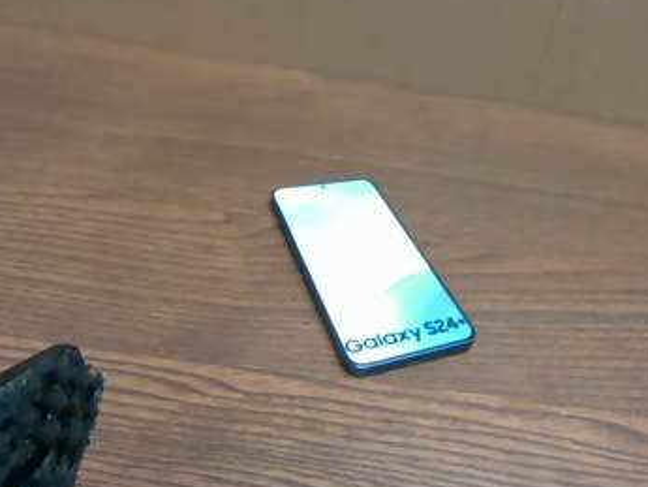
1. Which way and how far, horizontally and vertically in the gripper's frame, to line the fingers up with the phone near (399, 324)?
Right 0.5 cm, down 14.9 cm.
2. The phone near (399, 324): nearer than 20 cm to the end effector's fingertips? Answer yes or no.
No.
